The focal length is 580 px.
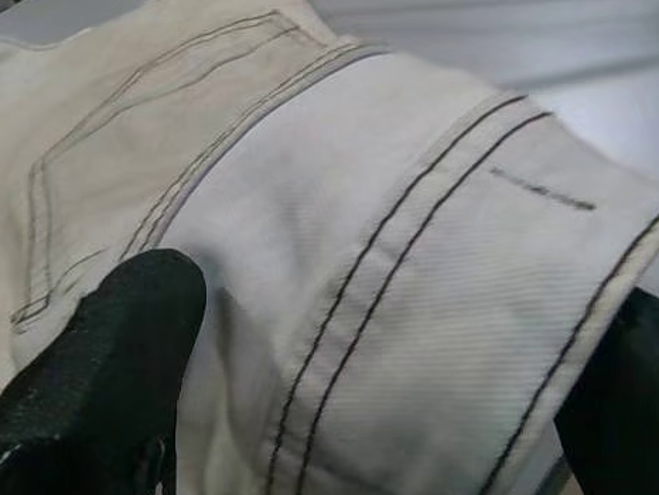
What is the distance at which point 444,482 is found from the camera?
0.072 meters

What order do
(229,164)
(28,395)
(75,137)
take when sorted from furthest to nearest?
(75,137) > (229,164) > (28,395)

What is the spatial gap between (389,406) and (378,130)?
0.164 feet

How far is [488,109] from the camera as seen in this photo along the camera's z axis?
0.093 m

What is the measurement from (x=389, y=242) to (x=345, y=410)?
0.95 inches

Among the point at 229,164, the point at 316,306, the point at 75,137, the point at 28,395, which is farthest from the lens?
the point at 75,137

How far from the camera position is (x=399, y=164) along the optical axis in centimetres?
9.0

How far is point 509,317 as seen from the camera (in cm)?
7.1

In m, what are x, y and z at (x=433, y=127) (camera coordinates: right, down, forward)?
(0.017, -0.020, 0.094)

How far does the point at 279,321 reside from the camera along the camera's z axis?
0.289 feet

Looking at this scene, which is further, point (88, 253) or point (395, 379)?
point (88, 253)

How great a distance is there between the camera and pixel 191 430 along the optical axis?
9.4 cm

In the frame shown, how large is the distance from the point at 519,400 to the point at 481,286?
1.5cm

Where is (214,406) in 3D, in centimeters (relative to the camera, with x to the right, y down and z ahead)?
(-1.9, 2.6, 9.3)

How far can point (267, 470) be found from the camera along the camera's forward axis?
0.088 meters

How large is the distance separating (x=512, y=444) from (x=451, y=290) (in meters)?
0.020

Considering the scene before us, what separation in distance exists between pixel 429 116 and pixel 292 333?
0.144 feet

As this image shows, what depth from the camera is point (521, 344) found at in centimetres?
6.9

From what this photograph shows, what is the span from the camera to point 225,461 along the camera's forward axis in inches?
3.68

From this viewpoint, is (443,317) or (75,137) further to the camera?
(75,137)

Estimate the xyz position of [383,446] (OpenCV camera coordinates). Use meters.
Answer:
(0.007, 0.026, 0.076)

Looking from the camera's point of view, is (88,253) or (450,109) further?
(88,253)
